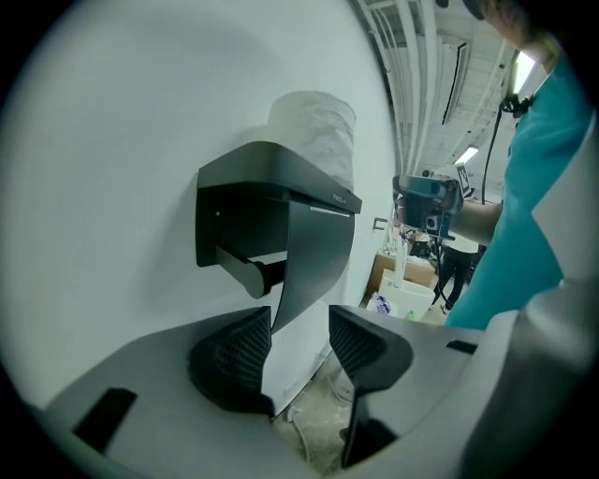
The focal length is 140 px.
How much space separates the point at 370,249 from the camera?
1223mm

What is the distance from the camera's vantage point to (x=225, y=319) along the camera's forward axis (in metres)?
0.07

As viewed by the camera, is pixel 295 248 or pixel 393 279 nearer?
pixel 295 248

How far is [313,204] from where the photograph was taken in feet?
0.33

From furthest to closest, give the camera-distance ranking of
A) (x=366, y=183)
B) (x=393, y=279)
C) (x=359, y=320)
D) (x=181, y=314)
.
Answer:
(x=393, y=279) → (x=366, y=183) → (x=181, y=314) → (x=359, y=320)

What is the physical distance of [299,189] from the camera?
7.6 centimetres

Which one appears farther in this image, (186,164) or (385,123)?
(385,123)

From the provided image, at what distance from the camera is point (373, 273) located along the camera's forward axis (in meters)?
1.94

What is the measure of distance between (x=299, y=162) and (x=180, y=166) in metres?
0.11

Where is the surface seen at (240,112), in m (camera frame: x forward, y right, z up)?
(0.121, -0.068, 0.143)

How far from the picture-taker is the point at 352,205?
0.16m

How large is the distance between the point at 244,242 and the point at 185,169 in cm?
10.5

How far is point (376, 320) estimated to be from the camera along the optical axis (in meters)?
0.06

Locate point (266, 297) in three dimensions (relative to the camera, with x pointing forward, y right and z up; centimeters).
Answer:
(22.9, -5.8, -10.0)

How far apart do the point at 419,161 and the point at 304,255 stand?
385.4 centimetres

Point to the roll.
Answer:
(314, 129)

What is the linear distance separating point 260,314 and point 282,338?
30.8cm

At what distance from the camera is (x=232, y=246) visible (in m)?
0.16
